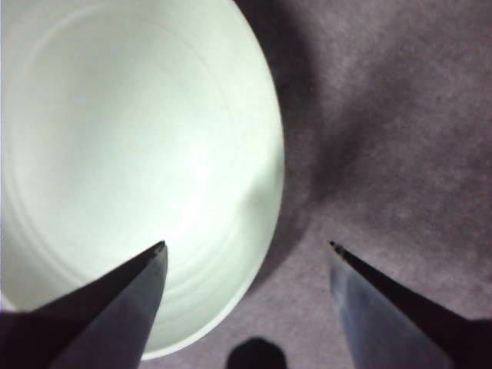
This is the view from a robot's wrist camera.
From the fingertips, the distance to the plate at column 142, row 140 comes to 3.4in.
